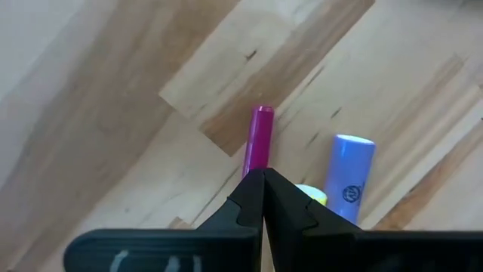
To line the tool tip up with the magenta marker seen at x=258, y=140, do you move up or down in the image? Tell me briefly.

Up, in its own frame.

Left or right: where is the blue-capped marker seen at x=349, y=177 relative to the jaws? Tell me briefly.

Easy: right.

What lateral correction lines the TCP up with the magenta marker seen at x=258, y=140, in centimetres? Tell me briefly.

Just about 0.3 centimetres left.

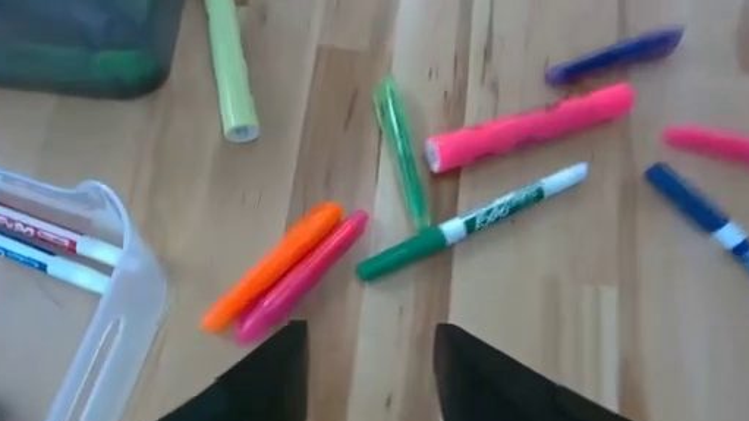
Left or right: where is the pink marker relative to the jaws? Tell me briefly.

Easy: left.

